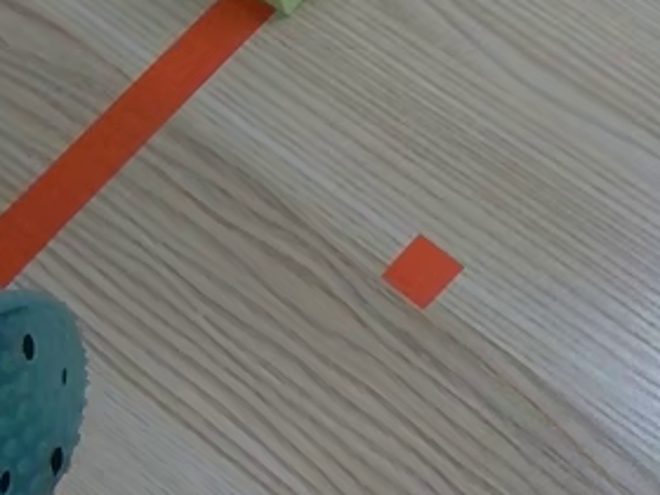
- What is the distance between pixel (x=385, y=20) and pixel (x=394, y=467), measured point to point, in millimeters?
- 163 mm
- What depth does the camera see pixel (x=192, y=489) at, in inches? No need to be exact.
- 12 in
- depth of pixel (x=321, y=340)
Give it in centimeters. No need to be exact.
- 30 cm
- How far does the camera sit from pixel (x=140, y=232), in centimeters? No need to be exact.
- 33 cm
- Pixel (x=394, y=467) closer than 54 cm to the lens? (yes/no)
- yes
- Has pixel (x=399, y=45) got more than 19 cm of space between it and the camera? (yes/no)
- yes
